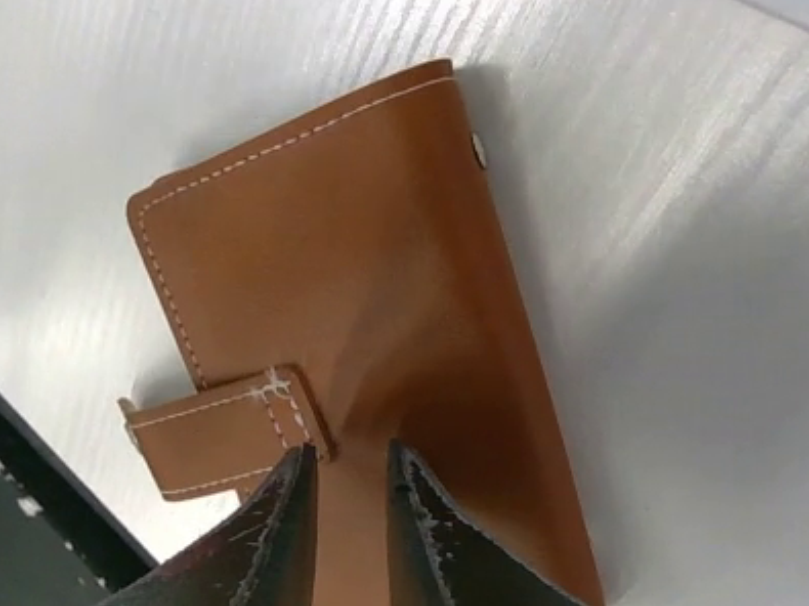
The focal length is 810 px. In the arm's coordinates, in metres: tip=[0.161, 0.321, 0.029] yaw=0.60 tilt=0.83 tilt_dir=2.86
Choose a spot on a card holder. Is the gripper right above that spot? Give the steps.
Card holder: pixel (373, 349)
Where the gripper would land: (366, 455)
Gap right in the image ~ 0.002 m
Gap up in the image ~ 0.022 m
Image right, in the arm's axes = (cos(yaw), sin(yaw)) = (cos(0.60), sin(0.60)) = (0.825, 0.565)
Image up, in the arm's axes = (-sin(yaw), cos(yaw)) = (-0.565, 0.825)
Move = gap right * image right + gap up * image up = 0.002 * (0.825, 0.565) + 0.022 * (-0.565, 0.825) = (-0.011, 0.019) m
New position = tip + move = (0.161, 0.321) + (-0.011, 0.019) = (0.150, 0.340) m
Length of the move = sqrt((-0.011)**2 + 0.019**2) = 0.022 m
Lined up (within 0.02 m)? 0.022 >= 0.02, so no
